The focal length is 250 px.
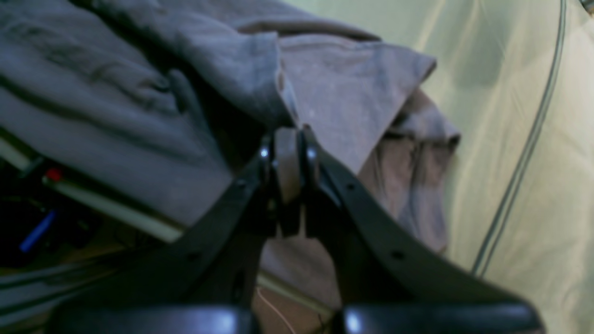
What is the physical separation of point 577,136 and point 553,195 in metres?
0.071

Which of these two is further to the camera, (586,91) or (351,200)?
(586,91)

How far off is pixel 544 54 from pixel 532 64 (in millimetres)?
22

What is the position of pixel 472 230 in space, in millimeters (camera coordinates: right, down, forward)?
(159, 58, 230)

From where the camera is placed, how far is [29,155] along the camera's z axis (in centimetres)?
20.7

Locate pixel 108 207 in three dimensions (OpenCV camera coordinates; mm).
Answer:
(-155, 33, 208)

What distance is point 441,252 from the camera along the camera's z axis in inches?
8.71

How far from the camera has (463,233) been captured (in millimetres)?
229

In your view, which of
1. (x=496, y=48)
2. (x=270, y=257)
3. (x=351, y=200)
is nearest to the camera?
(x=351, y=200)

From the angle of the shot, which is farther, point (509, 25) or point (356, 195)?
point (509, 25)

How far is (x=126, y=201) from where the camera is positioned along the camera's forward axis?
0.207 meters

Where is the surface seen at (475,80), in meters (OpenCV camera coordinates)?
(0.180, -0.089, 0.256)

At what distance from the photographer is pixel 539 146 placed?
9.86 inches

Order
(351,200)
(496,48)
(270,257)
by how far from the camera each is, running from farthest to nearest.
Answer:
(496,48) → (270,257) → (351,200)

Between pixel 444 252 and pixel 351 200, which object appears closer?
pixel 351 200

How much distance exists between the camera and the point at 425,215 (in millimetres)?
221

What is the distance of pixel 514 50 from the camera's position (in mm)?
266

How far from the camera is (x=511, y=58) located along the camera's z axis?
0.264m

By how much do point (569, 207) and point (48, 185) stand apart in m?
0.473

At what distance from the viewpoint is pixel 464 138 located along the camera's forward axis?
9.63 inches

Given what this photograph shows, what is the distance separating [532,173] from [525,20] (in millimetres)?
170

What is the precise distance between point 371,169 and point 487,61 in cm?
17.6

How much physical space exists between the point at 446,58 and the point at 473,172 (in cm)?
11.8
